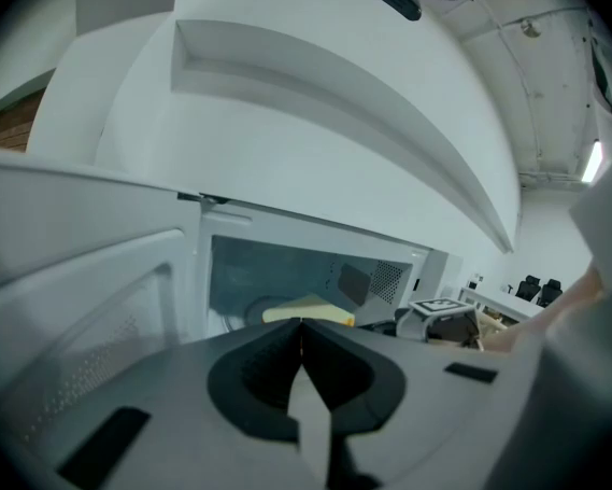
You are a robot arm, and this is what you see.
How far does the surface at (x=212, y=135) lie from the point of view of this shot? Roughly is fine. Use a full sentence.
=> In this image, the depth of the surface at (x=212, y=135) is roughly 0.37m.
Has the surface at (x=399, y=297) got more than 0.11m of space between it and the camera?
=> yes
Under 0.2m from the camera, the surface at (x=340, y=116)?
=> no
Estimate how far from the lens the surface at (x=218, y=201) is. Roughly is fine. Use a full sentence.
=> The camera is separated from the surface at (x=218, y=201) by 0.12m.
I'd like to know which is nearer the camera: the surface at (x=325, y=203) or the surface at (x=236, y=283). Use a full sentence.
=> Of the surface at (x=325, y=203) and the surface at (x=236, y=283), the lower depth value goes to the surface at (x=236, y=283).
Range to the surface at (x=232, y=115)? Roughly is fine. Use a full sentence.
=> The distance between the lens and the surface at (x=232, y=115) is 0.37m.
